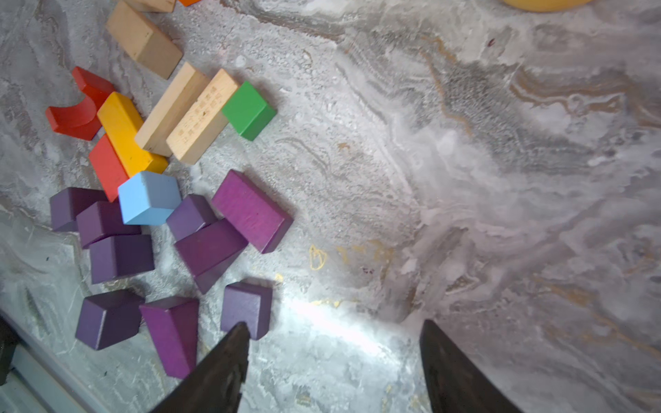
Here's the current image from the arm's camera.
1. Suppose a calibration error shifted a marker from the light blue block at [150, 198] to the purple brick at [255, 215]. In which direction is the shift, left or right?
A) left B) right
B
2. Which way do you tap the purple brick at [255, 215], right or left in this view, to open the gap between it and the light blue block at [150, 198]?
A) left B) right
B
3. Would packing the purple cube at [108, 320] away shrink the tally of items left of the gripper in the camera's view?
A) no B) yes
B
